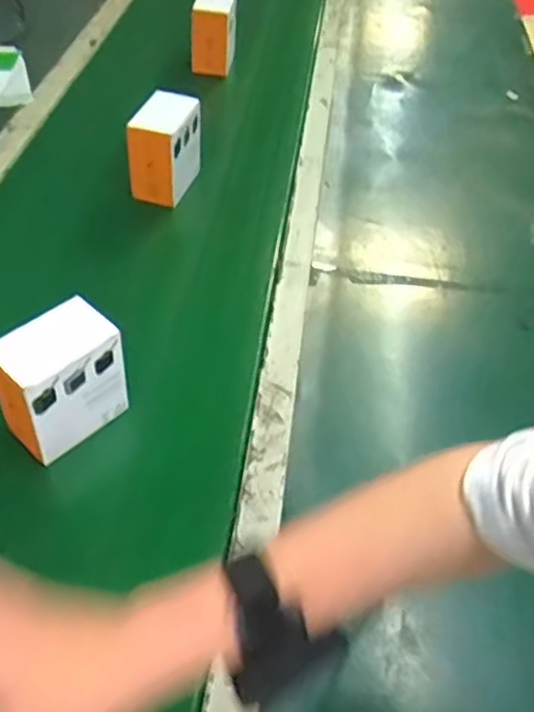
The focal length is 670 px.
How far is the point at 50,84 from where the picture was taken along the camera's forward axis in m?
1.087

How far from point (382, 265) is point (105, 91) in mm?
604

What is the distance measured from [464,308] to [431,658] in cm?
42.3

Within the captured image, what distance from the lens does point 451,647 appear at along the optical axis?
1.773 feet

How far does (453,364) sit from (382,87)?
0.574m

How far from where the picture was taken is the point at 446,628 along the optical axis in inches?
21.48

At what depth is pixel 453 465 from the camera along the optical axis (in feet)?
1.175

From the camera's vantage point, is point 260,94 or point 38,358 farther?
point 260,94

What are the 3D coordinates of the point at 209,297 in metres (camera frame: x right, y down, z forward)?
(-0.068, -0.070, 0.790)

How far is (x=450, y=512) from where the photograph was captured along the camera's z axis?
1.117 feet

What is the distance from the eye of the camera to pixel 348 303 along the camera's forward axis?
32.09 inches

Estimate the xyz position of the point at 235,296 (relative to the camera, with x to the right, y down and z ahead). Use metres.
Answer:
(-0.038, -0.072, 0.797)

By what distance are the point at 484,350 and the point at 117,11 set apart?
93.6cm

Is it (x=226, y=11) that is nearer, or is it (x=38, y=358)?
(x=38, y=358)

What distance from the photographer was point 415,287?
2.675 feet

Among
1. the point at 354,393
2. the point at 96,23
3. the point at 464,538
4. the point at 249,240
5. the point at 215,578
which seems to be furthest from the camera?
the point at 96,23

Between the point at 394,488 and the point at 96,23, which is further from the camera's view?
the point at 96,23

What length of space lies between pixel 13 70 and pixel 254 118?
405 mm

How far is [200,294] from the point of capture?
791 mm

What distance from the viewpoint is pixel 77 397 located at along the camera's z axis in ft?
2.007

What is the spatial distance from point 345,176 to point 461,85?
39.8cm

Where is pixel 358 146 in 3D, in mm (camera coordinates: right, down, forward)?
(147, -336, 1054)

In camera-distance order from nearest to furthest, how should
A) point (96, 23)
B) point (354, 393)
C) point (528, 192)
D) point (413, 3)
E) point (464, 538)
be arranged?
1. point (464, 538)
2. point (354, 393)
3. point (528, 192)
4. point (96, 23)
5. point (413, 3)
